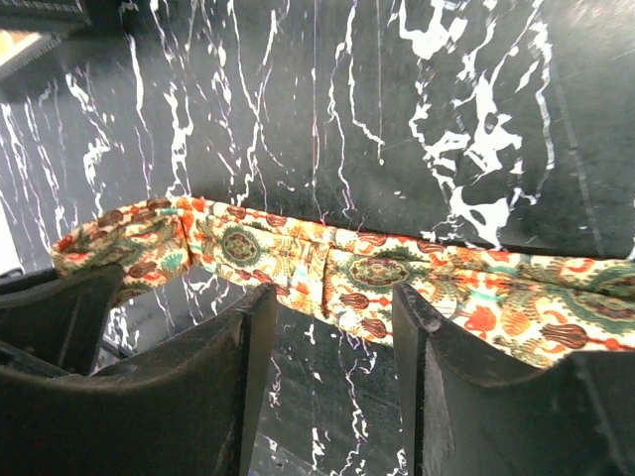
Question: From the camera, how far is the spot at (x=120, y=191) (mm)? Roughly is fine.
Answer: 388 mm

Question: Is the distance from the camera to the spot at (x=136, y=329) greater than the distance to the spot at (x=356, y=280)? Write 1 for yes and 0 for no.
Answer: 1

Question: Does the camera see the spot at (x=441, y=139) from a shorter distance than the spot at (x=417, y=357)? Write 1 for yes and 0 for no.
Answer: 0

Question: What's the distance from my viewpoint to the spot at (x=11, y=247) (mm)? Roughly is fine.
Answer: 619 mm

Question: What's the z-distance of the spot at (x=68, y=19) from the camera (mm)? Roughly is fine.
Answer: 258 mm

